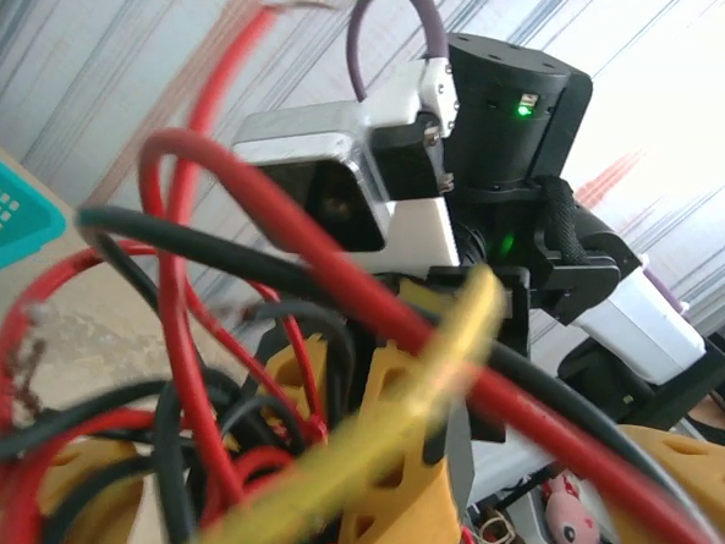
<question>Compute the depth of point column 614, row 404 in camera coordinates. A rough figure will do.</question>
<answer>42 centimeters</answer>
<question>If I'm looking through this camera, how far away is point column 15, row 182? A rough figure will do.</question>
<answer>45 centimeters</answer>
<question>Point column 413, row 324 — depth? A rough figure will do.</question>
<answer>7 centimeters</answer>
